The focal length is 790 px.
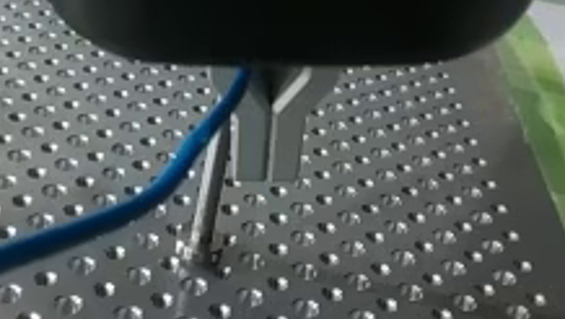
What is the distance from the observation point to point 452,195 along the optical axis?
367mm

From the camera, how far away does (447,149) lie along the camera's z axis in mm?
406

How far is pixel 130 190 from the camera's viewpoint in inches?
12.53

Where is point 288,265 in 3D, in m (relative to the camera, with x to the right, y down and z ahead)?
(0.002, 0.040, 0.298)

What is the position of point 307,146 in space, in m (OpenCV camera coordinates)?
(0.012, -0.006, 0.377)

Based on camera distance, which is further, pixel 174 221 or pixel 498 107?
pixel 498 107

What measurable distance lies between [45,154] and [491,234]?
19.2cm

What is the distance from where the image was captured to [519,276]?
32.5 cm

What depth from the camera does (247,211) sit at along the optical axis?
0.32m

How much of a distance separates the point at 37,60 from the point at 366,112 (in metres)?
0.17

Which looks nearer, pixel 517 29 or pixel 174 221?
pixel 174 221

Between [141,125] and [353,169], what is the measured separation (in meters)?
0.10

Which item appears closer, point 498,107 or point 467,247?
point 467,247

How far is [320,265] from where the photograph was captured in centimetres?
30.2

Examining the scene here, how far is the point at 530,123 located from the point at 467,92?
3.9 cm

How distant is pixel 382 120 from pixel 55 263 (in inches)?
8.08

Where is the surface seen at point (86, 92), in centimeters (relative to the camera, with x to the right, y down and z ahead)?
(-9.5, -3.3, 37.5)

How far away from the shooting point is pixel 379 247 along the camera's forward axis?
320mm

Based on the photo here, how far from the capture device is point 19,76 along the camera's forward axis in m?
0.37

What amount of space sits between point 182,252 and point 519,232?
15.3cm

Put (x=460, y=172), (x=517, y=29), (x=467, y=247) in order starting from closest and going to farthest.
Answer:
1. (x=467, y=247)
2. (x=460, y=172)
3. (x=517, y=29)

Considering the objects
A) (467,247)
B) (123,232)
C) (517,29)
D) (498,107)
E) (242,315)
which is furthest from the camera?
(517,29)

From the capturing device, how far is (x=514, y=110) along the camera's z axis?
0.46m
